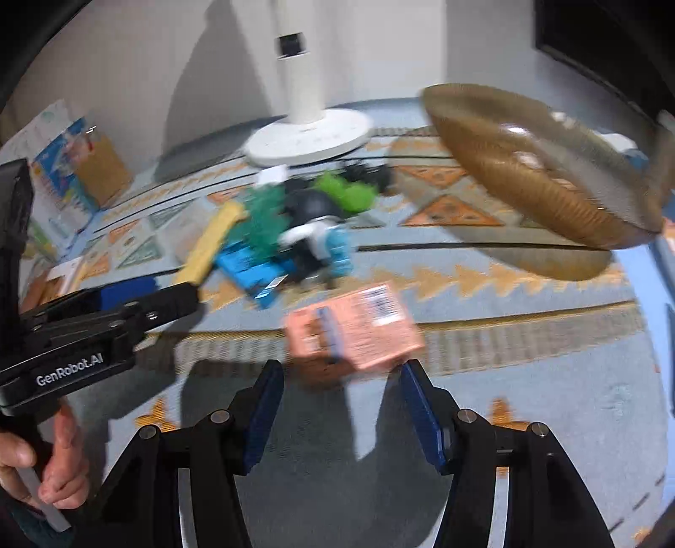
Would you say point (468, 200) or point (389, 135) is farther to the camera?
point (389, 135)

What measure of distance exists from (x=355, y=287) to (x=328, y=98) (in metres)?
0.336

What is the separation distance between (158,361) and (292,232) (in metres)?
0.130

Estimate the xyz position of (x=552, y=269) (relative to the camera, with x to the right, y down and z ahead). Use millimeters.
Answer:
(159, -22, 146)

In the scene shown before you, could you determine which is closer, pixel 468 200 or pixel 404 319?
pixel 404 319

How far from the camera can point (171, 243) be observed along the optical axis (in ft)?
0.696

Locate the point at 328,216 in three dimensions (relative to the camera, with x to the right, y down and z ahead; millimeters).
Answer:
(-7, -50, 152)

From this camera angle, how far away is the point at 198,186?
0.265m

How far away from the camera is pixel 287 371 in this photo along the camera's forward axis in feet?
0.443

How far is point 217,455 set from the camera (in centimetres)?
5.7

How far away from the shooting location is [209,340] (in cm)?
15.1

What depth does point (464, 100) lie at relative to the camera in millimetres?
214

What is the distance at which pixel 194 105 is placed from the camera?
0.952 feet

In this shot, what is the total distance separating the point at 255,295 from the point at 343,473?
111mm

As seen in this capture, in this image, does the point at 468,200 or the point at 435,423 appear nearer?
the point at 435,423

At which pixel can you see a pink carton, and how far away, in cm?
(354, 333), 12.1 cm

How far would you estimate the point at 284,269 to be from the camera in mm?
157

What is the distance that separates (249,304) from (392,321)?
0.093m
